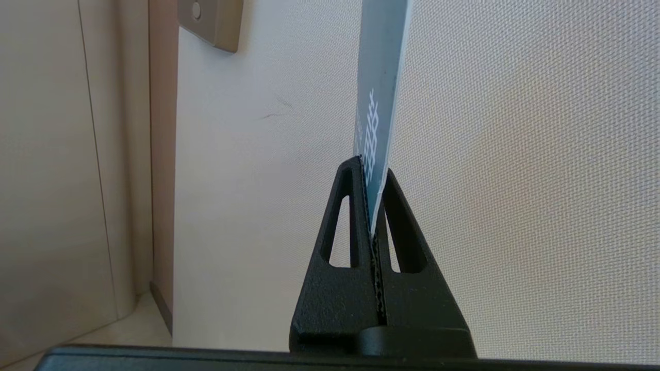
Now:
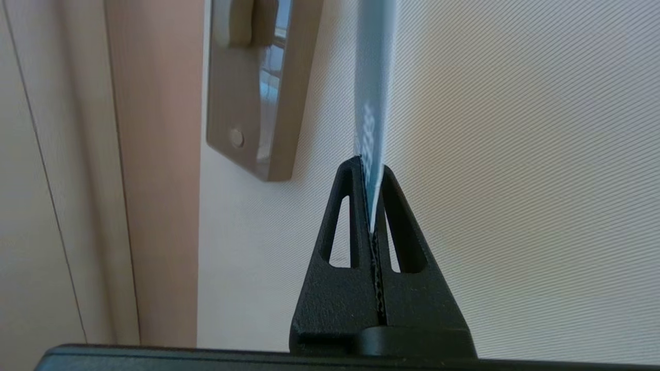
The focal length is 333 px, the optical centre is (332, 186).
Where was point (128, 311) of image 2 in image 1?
[146, 223]
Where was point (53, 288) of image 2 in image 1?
[87, 185]
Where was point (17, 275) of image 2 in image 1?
[61, 165]
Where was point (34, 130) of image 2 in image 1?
[82, 41]
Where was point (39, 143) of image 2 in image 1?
[86, 53]
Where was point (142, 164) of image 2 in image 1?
[165, 82]
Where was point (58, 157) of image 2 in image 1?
[99, 69]
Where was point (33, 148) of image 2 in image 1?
[81, 56]
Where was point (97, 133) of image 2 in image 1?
[132, 54]
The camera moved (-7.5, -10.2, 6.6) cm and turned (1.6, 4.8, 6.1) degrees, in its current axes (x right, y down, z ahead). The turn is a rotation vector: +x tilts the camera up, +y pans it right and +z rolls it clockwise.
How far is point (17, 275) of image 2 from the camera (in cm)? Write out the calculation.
Same point in image 1: (61, 165)
Lens distortion: small
Without the rotation = (61, 165) rotated by (-1.6, -4.8, -6.1) degrees = (11, 206)
Shift in y = 206 - 275 = -69 px
Pixels from centre = 206 - 186 = 20 px
Depth = (focal length * move down - pixels from centre * move ahead) / shift = (333 * (-10.2) - 20 * 6.6) / (-69) = (-3396.6 - 132) / (-69) = -3528.6 / (-69) = 51.1 cm
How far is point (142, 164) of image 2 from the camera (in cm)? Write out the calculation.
Same point in image 1: (165, 82)
Lens distortion: small
Without the rotation = (165, 82) rotated by (-1.6, -4.8, -6.1) degrees = (120, 108)
Shift in y = 108 - 164 = -56 px
Pixels from centre = 108 - 186 = -78 px
Depth = (focal length * move down - pixels from centre * move ahead) / shift = (333 * (-10.2) - (-78) * 6.6) / (-56) = (-3396.6 - (-514.8)) / (-56) = -2881.8 / (-56) = 51.5 cm
